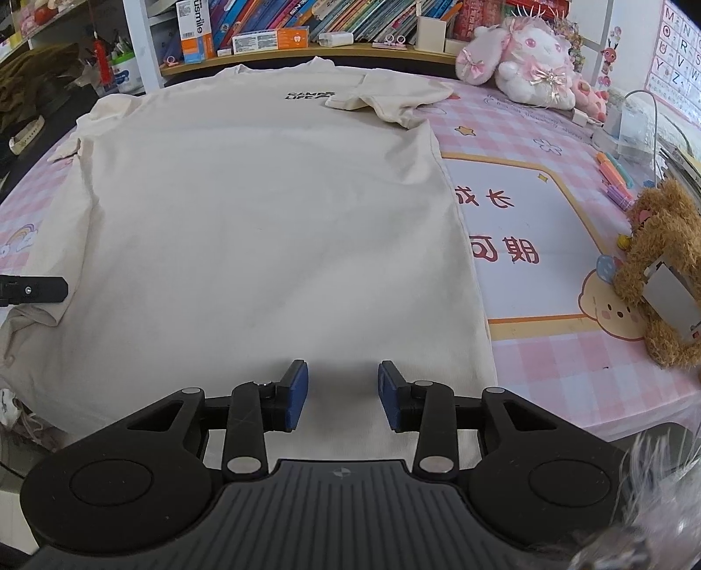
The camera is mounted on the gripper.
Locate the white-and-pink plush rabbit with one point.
column 526, row 62
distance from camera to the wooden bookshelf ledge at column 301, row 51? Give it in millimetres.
476
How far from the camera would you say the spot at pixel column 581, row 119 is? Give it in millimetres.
402
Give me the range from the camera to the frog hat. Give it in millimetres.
not in frame
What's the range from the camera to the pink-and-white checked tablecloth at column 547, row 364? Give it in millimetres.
166
